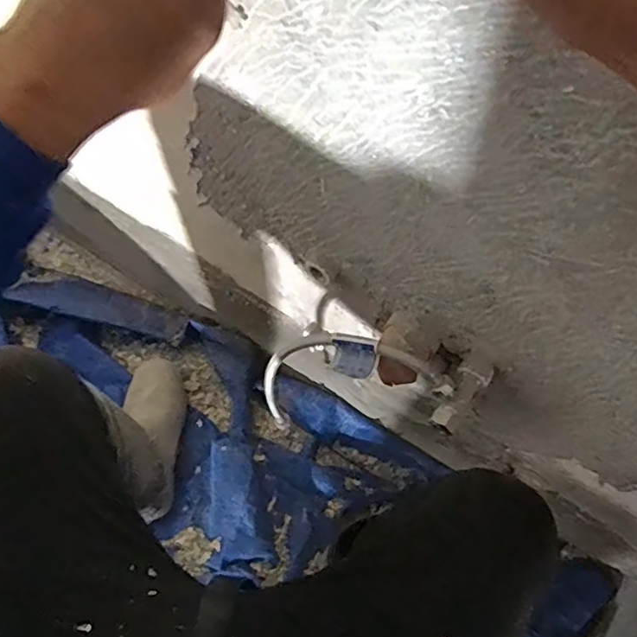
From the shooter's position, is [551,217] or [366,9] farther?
[551,217]

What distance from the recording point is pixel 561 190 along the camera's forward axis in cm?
39.5

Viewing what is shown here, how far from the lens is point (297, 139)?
0.522m

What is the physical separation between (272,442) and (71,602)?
0.521 metres

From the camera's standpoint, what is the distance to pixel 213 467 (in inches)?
37.82

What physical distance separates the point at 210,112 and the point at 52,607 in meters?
0.474

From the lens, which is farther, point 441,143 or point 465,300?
point 465,300

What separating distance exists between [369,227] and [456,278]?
95mm

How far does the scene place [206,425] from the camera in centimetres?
101.0

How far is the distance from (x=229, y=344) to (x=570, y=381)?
617mm

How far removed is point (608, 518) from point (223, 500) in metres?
0.582

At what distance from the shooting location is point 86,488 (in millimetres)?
515

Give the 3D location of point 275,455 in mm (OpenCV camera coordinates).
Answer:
(-75, 241, 971)

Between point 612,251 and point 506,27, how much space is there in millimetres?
171

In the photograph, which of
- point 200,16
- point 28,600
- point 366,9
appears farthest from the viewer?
point 28,600

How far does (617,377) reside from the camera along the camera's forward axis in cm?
51.0

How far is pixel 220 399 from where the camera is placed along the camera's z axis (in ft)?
3.378

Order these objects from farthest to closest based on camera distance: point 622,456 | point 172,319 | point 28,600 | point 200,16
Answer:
point 172,319, point 622,456, point 28,600, point 200,16

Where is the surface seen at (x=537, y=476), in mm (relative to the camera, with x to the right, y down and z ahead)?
(298, 218, 762)

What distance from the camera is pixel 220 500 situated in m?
0.935

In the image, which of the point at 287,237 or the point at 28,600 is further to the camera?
the point at 287,237

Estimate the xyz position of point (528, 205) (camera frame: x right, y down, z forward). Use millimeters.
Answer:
(150, -79, 421)

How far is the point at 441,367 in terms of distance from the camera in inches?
26.20
